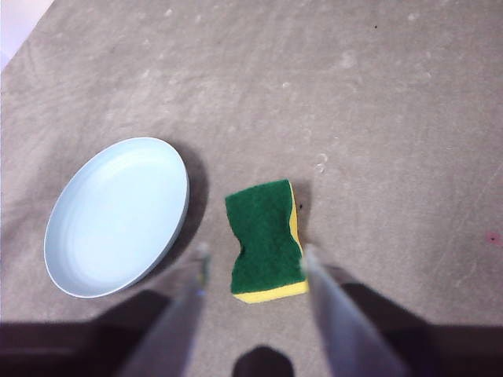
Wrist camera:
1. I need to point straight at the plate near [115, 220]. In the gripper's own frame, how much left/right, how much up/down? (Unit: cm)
17.0 centimeters to the left, then 11.9 centimeters down
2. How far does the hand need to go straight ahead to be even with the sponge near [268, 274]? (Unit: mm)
131 millimeters
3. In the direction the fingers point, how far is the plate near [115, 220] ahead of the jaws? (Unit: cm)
26.9 centimeters
